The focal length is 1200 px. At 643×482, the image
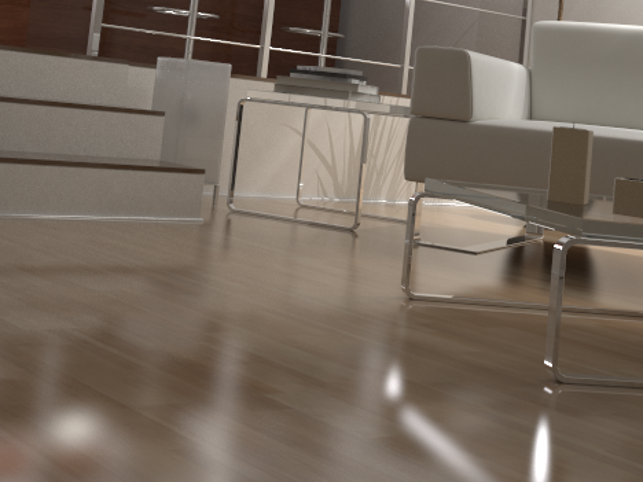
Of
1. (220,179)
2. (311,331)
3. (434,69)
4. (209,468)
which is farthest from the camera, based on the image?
(220,179)

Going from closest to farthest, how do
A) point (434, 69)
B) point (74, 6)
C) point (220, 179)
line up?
point (434, 69), point (220, 179), point (74, 6)

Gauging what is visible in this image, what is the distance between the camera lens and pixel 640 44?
3.87m

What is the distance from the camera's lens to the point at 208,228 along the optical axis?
344 centimetres

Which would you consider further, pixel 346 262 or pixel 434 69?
pixel 434 69

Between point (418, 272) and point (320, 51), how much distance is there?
9.95ft

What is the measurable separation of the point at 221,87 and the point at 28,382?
2627mm

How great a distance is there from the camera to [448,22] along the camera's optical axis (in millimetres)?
5976

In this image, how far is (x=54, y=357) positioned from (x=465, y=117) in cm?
195

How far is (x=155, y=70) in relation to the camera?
4.29 meters

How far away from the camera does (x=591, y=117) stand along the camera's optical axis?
153 inches

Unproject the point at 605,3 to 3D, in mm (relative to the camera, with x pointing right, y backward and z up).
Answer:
(1251, -5269, 1029)

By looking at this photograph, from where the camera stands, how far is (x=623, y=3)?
17.1 ft

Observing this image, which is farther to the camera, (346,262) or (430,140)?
(430,140)

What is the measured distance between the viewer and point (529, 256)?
3705 millimetres

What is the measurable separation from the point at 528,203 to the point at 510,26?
370 centimetres

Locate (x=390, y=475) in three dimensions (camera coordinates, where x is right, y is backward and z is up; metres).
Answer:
(0.07, -1.38, -0.24)

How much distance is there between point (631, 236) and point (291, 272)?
3.27 ft

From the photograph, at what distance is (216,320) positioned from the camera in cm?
212

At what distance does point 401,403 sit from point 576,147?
30.2 inches

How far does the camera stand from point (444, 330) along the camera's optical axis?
7.53 feet

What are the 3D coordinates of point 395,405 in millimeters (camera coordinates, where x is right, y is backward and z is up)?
(95, -1691, -209)
